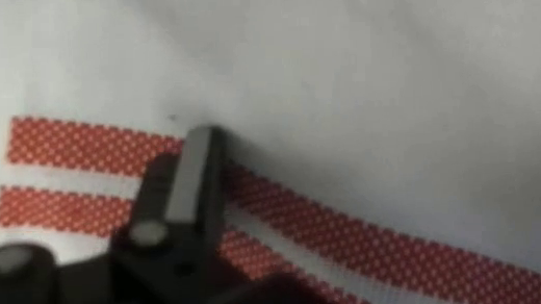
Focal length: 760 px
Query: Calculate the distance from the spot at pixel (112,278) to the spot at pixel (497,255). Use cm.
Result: ~8.3 cm
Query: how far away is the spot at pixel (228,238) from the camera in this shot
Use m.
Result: About 0.159 m from the camera.
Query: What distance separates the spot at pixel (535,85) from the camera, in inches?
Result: Its depth is about 6.0 in.
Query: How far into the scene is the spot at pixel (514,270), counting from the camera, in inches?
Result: Close to 6.3 in.
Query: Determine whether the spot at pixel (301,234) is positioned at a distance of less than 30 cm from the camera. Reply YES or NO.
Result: YES
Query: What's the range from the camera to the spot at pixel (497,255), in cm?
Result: 15.9 cm or so.
